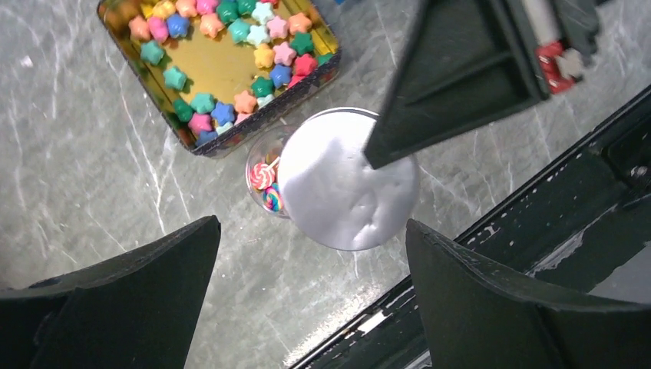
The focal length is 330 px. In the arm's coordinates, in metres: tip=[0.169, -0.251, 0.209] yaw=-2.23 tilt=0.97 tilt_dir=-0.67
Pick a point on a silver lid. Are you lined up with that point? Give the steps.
Silver lid: at (348, 200)
Going straight down, the gripper lands at: (313, 222)
Gap right in the picture ~ 0.019 m
Gap up in the picture ~ 0.013 m
Picture right, in the arm's axes = (cos(yaw), sin(yaw)) = (cos(-2.23), sin(-2.23)) = (-0.612, -0.790)
Picture up, in the arm's axes = (-sin(yaw), cos(yaw)) = (0.790, -0.612)
Move = gap right * picture right + gap up * picture up = 0.019 * (-0.612, -0.790) + 0.013 * (0.790, -0.612) = (-0.001, -0.023) m
Target = tip + move = (0.169, -0.251) + (-0.001, -0.023) = (0.168, -0.274) m
Length of the move = sqrt((-0.001)**2 + (-0.023)**2) = 0.023 m
Lined up (within 0.02 m)? 0.023 >= 0.02, so no
